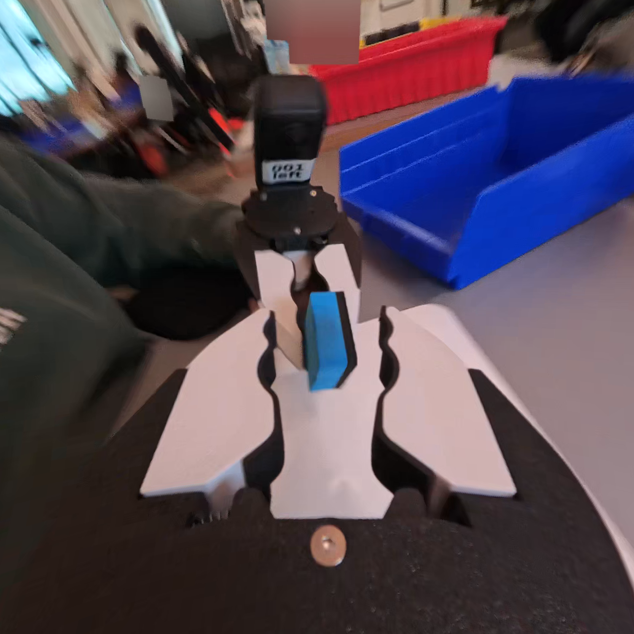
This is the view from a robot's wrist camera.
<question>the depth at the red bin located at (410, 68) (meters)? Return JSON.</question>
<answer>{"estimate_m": 0.692}</answer>
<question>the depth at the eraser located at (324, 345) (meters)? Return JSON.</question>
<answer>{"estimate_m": 0.163}</answer>
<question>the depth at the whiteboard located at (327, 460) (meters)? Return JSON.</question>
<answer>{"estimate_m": 0.210}</answer>
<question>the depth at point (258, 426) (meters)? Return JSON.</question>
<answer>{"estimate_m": 0.074}</answer>
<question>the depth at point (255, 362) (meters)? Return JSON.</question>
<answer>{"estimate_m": 0.095}</answer>
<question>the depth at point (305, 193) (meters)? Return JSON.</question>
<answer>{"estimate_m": 0.257}</answer>
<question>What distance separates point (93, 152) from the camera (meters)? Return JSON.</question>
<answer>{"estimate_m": 3.250}</answer>
